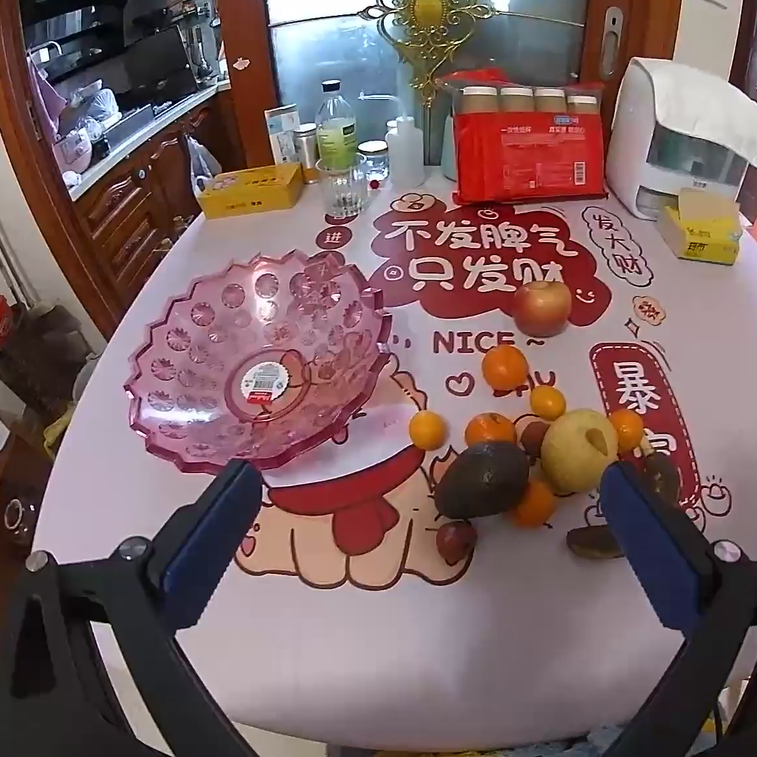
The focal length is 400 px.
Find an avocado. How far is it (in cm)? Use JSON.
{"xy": [485, 483], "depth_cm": 28.1}
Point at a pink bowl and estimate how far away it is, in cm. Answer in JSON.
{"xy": [258, 364], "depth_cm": 41.8}
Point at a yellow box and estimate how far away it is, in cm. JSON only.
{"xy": [258, 189], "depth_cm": 62.0}
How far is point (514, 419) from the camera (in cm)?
37.9
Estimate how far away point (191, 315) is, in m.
0.405
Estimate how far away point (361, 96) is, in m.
0.677
